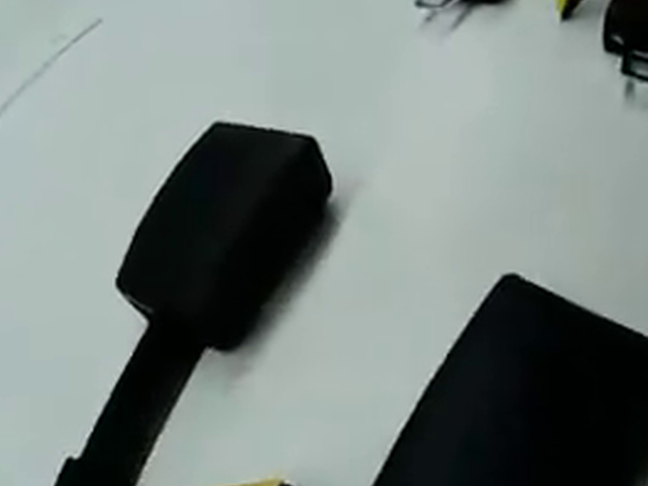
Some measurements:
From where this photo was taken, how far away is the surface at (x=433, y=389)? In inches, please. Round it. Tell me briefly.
Estimated at 4 in.
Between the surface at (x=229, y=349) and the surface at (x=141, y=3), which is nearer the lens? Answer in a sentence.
The surface at (x=229, y=349) is the nearer one.
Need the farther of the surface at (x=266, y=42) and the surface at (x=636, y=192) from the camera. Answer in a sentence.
The surface at (x=266, y=42) is farther.
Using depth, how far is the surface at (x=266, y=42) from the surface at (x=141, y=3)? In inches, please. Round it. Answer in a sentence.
That's roughly 8 in.
